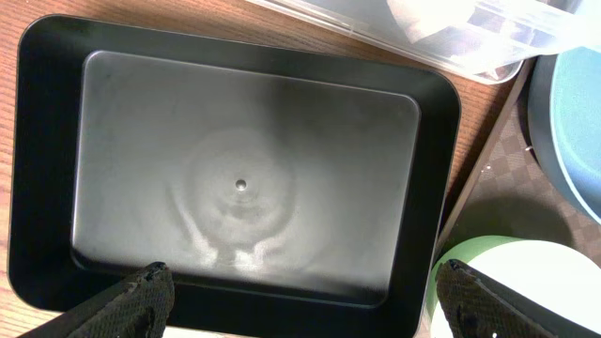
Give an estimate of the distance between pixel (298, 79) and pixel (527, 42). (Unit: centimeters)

13.6

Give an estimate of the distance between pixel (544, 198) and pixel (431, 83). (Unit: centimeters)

13.3

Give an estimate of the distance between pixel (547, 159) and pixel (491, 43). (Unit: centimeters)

8.5

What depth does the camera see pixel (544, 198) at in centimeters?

23.0

